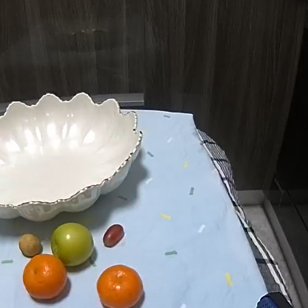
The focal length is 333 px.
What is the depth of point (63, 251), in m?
0.343
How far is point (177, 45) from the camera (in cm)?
72.9
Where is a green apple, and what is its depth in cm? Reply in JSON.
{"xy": [71, 243], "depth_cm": 34.3}
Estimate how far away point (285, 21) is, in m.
0.664
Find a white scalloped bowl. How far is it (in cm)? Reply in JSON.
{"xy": [47, 160], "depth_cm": 51.7}
